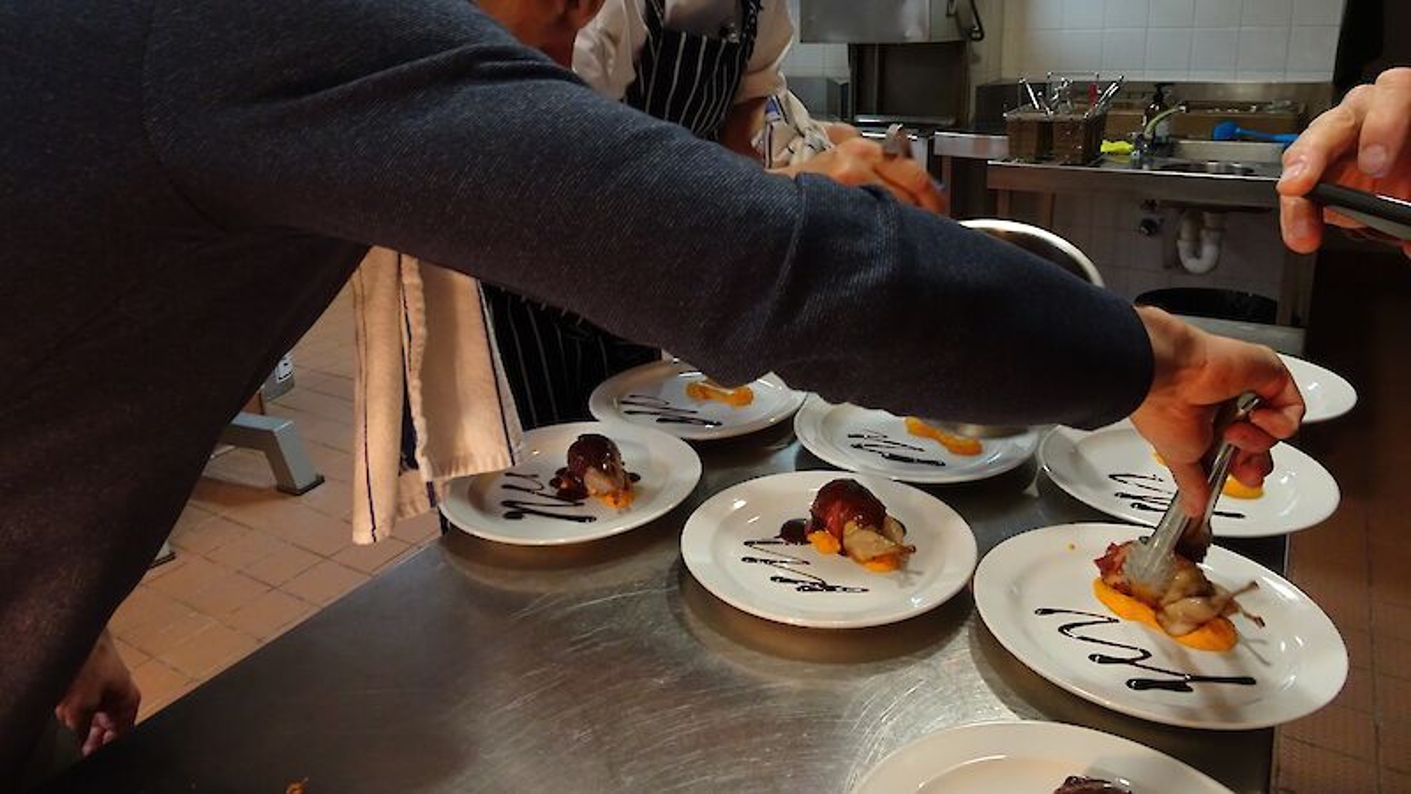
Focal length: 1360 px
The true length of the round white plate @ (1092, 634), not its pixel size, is 10.5 inches.
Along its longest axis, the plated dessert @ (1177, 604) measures 4.8 inches.
